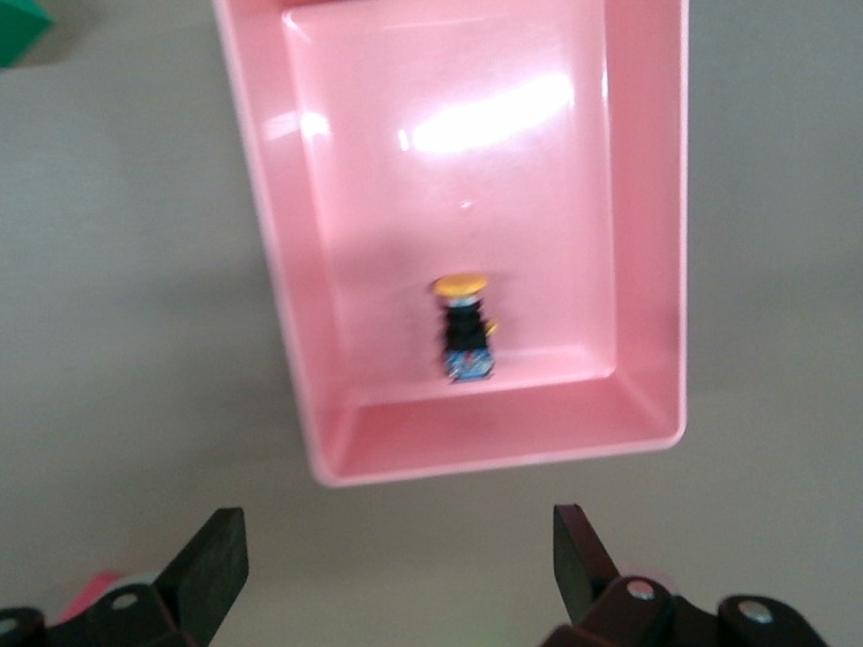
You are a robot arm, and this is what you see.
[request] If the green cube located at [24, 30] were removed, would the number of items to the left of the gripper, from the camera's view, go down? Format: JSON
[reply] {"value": "yes"}
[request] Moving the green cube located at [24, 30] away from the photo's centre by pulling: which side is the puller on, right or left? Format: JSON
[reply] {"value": "left"}
